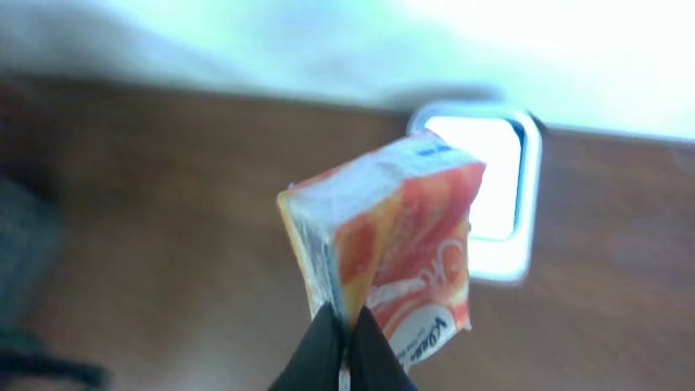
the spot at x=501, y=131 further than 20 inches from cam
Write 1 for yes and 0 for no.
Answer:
0
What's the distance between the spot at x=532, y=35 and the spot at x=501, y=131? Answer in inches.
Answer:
I get 2.8 inches.
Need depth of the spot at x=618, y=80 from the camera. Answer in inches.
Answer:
Around 10.3 inches.
